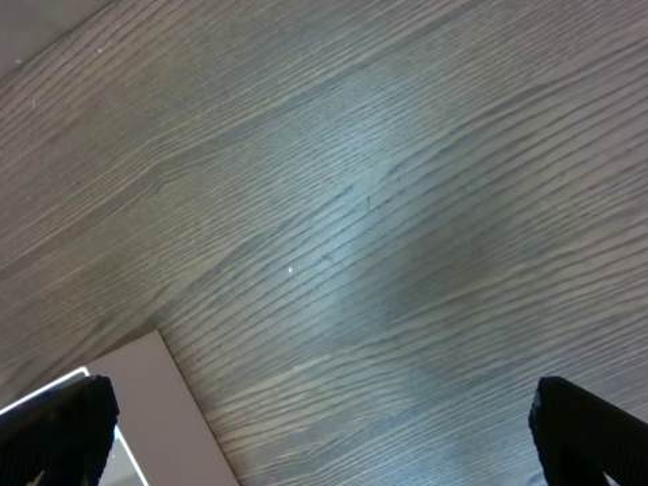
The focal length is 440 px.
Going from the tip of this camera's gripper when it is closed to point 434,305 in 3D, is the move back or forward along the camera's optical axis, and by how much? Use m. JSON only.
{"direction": "forward", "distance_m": 0.273}

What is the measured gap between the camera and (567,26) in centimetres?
33.8

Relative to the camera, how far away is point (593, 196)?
13.50 inches

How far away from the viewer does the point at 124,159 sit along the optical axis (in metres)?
0.405

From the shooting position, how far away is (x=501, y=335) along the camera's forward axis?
14.22 inches

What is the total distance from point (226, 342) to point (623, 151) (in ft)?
1.193

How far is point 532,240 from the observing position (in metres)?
0.352

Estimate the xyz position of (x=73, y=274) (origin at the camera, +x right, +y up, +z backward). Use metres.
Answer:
(-0.244, -0.031, -0.422)

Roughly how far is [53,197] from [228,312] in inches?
8.20

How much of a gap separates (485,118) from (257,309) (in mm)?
252

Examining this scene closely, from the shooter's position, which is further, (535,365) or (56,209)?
(56,209)

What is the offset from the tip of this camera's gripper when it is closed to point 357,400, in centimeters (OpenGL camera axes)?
(3.1, -10.3, -28.9)

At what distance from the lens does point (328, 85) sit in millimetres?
370

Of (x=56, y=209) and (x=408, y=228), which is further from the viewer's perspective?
(x=56, y=209)

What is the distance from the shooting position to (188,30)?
38.7 cm

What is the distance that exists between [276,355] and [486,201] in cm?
22.4

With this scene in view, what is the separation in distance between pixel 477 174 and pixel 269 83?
19.2 centimetres

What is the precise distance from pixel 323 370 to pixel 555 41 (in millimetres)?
328

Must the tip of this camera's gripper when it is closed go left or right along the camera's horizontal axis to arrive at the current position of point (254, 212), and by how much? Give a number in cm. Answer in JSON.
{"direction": "left", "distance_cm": 6.0}

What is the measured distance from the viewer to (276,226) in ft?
1.266

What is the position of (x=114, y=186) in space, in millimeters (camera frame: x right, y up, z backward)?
(-198, 53, -409)

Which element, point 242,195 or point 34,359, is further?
point 34,359

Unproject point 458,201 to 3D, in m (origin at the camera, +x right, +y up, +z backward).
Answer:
(0.110, 0.034, -0.360)

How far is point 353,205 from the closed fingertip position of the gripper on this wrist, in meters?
0.288

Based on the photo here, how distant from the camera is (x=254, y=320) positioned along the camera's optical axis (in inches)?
15.54
